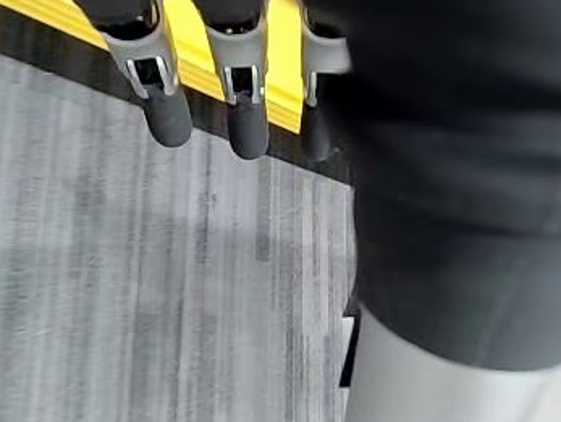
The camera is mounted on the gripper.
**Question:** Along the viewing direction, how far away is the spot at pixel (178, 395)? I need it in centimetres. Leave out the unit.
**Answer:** 60

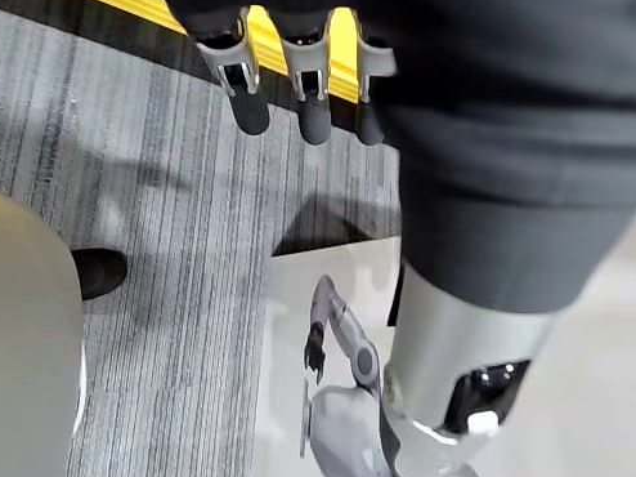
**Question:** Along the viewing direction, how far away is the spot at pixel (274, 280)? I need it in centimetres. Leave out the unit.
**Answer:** 63

